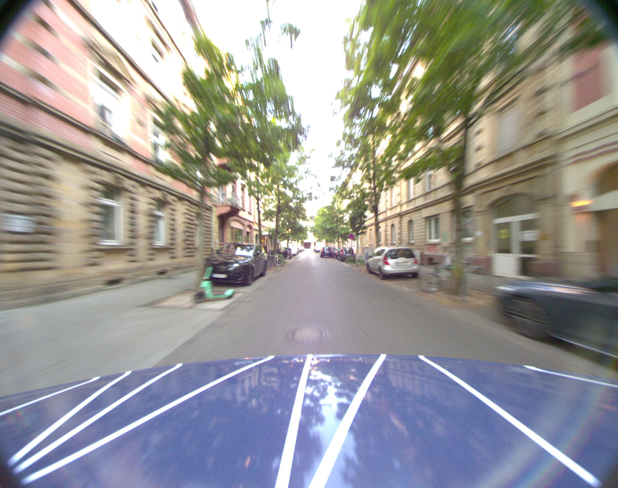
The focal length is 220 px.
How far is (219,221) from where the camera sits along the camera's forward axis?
17.6m

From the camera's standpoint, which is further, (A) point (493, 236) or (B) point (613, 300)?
(A) point (493, 236)

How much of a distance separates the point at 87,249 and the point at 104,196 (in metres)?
2.57

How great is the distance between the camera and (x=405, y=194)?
18438 mm

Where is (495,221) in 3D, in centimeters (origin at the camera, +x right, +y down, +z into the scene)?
(834, -114, 977)

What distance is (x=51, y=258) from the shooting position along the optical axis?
562 centimetres

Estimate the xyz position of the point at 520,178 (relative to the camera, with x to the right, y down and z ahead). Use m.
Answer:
(7.89, -2.53, 8.14)

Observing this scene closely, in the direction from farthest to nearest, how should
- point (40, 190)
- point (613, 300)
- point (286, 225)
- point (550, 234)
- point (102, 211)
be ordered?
point (286, 225)
point (102, 211)
point (550, 234)
point (40, 190)
point (613, 300)

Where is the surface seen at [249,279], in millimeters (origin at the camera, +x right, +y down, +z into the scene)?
(-2505, 1382, 8979)

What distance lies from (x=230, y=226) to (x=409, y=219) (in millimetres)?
15051

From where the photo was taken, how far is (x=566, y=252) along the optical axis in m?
6.87

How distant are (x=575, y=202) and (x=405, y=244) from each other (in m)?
11.9

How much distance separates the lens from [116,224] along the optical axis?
7794 mm

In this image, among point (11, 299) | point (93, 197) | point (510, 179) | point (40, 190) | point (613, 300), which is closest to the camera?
point (613, 300)

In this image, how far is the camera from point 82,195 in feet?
20.9

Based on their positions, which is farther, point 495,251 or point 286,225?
point 286,225

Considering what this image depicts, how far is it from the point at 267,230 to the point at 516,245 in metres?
26.8

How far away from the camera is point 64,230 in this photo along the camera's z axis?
5.94 meters

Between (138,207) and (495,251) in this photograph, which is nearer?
(138,207)

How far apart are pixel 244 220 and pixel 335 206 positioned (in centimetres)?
1473

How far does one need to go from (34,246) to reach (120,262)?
2593mm

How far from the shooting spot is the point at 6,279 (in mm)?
4876

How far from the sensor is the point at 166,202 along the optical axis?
1003 cm
